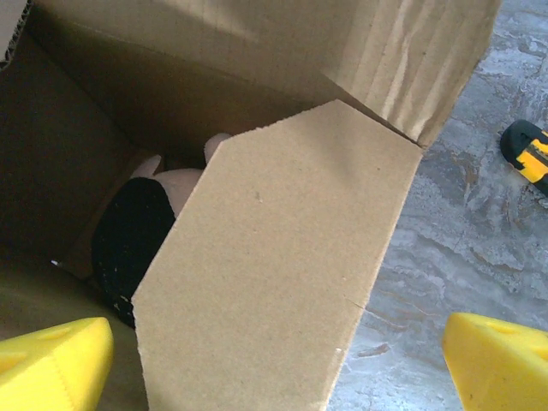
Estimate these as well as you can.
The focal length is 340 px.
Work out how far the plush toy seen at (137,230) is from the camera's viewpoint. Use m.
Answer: 0.203
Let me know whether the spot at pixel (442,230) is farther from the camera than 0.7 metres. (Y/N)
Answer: N.
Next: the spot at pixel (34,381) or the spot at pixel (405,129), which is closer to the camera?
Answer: spot at pixel (34,381)
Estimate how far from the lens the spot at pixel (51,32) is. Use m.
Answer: 0.164
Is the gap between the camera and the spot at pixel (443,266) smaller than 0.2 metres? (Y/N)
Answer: N.
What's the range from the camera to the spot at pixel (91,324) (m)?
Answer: 0.076
